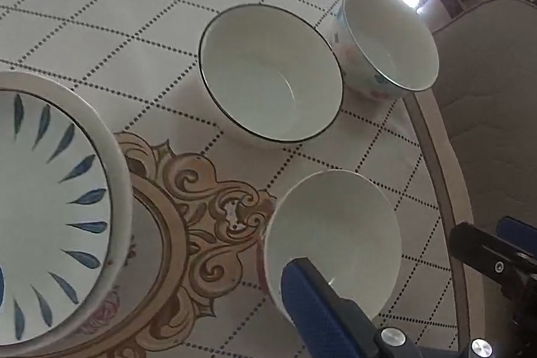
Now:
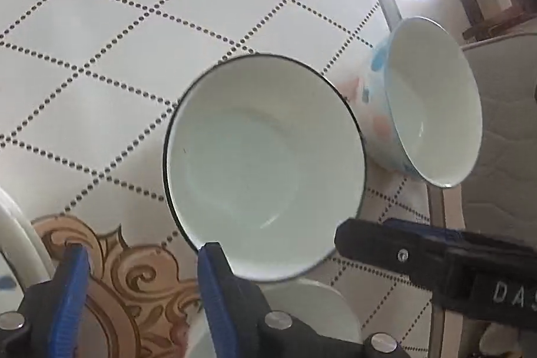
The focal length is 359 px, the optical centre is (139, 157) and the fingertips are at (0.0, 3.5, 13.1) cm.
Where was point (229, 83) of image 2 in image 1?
[232, 31]
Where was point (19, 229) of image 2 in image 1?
[100, 119]
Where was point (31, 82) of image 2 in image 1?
[96, 45]
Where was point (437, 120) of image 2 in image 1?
[403, 63]
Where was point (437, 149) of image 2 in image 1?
[406, 73]
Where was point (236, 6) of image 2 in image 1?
out of view
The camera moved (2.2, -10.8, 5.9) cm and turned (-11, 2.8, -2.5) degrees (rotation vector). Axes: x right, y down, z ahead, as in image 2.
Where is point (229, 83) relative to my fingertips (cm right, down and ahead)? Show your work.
In image 1: (232, 31)
Lens distortion: too large to triangulate
Estimated depth ≈ 18.5 cm
Right of the camera ≈ 4.8 cm
Down from the camera ≈ -3.9 cm
From the fingertips = (right, down, depth) - fingertips = (4.8, -3.9, 18.5) - (0.0, 3.5, 13.1) = (4.8, -7.4, 5.4) cm
Between the fingers? no
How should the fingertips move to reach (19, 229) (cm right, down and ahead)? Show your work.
In image 1: (100, 119)
Lens distortion: small
Without the rotation = (100, 119) rotated by (11, -2.8, 2.5) degrees = (83, 44)
Shift in y = 44 - 229 = -185 px
Pixels from centre = 44 - 157 = -113 px
Depth = (focal length · move down - pixels from centre · move ahead) / shift = (359 · (-10.8) - (-113) · 5.9) / (-185) = (-3877.2 - (-666.7)) / (-185) = -3210.5 / (-185) = 17.4 cm
Right of the camera ≈ -6.2 cm
Down from the camera ≈ 3.7 cm
From the fingertips = (right, down, depth) - fingertips = (-6.2, 3.7, 17.4) - (0.0, 3.5, 13.1) = (-6.2, 0.2, 4.3) cm
Between the fingers? no
